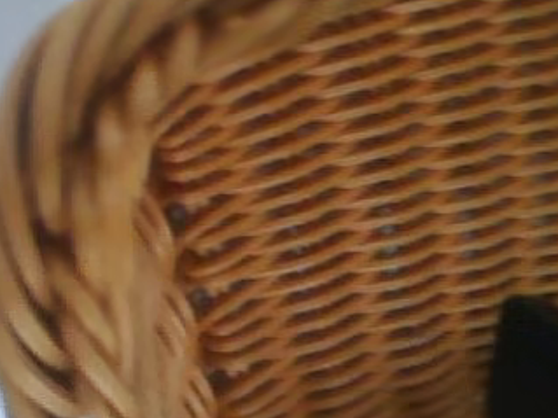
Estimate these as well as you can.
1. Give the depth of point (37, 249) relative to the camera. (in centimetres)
9.7 cm
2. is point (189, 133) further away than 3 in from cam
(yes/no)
yes
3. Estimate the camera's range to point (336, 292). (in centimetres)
20.4 cm
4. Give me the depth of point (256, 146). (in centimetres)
18.7 cm
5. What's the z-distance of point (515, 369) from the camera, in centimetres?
12.2 cm
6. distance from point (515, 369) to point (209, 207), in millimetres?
81 mm
